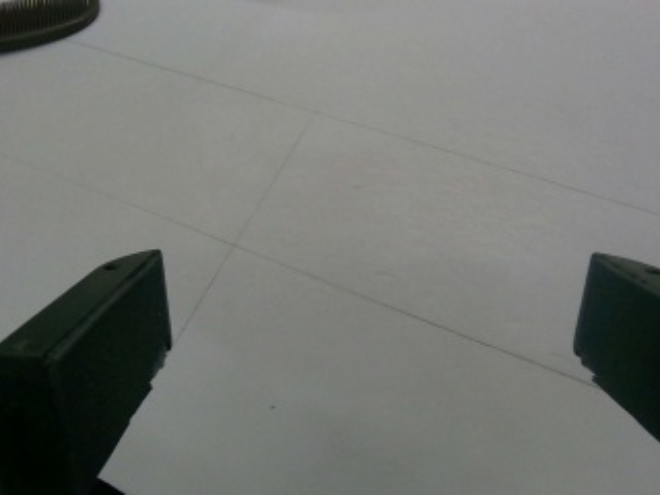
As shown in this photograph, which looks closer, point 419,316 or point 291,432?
point 291,432

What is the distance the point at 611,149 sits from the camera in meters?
0.23

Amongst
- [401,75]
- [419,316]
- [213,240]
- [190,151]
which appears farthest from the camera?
[401,75]

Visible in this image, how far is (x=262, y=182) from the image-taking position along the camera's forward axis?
232 mm

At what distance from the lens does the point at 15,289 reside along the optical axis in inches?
8.23

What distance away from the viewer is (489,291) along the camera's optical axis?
199 millimetres

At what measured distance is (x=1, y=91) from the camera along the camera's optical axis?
27.4 centimetres

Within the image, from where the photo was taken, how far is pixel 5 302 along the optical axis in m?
0.21

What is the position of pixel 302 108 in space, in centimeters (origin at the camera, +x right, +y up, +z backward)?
(-1.6, 7.9, -25.5)

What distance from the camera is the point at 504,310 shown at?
7.66 inches

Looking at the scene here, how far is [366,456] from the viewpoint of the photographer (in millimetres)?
169

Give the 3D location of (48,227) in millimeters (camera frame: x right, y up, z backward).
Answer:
(-142, 10, -225)

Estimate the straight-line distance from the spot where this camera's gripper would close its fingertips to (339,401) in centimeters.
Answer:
8.7

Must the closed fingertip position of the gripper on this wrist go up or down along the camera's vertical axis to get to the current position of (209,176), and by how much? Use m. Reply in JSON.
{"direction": "up", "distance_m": 0.044}

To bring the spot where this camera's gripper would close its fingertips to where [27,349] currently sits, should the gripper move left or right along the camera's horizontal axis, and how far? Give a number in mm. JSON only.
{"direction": "left", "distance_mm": 48}

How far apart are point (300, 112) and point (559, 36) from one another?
0.17 meters

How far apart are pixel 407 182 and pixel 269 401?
0.12 m

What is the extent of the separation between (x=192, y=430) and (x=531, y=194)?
18.8cm

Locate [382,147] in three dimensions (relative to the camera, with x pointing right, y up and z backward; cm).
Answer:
(2.8, 5.3, -24.0)

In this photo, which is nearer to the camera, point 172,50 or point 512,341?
point 512,341

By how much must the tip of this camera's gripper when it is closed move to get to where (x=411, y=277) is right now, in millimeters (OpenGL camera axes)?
(28, -7, -91)

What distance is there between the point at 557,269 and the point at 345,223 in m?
0.10

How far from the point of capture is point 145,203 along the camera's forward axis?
22.9 centimetres

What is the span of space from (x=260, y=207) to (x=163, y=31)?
0.16m

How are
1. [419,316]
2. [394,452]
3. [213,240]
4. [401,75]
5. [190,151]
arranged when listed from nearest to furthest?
1. [394,452]
2. [419,316]
3. [213,240]
4. [190,151]
5. [401,75]

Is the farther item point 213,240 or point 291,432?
point 213,240

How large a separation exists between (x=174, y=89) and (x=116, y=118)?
3.7cm
